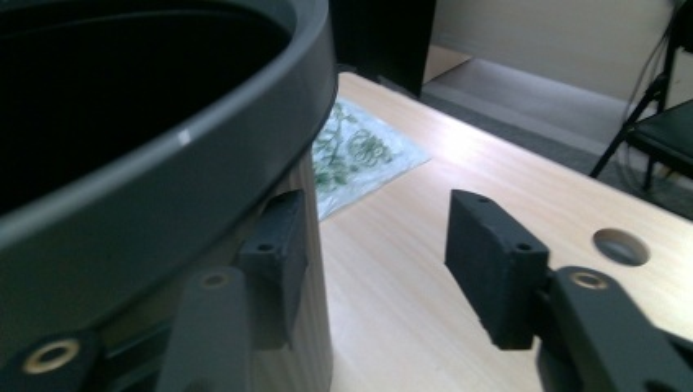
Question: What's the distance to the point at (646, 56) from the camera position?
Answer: ~118.5 cm

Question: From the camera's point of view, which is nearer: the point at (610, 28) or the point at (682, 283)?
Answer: The point at (682, 283)

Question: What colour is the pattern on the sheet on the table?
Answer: green

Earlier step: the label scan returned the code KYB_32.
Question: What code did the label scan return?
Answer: KYB_32

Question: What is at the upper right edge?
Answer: a chair

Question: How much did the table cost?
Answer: I can't tell the table's price from the photo.

